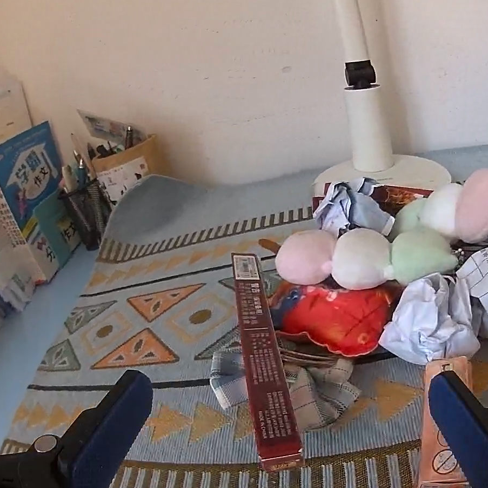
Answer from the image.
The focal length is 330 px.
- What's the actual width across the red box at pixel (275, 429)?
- 0.018 meters.
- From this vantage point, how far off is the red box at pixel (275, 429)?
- 0.129 meters.
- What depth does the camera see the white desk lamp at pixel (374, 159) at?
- 0.362 meters.
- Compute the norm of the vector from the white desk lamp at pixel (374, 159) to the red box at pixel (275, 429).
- 0.326 meters.
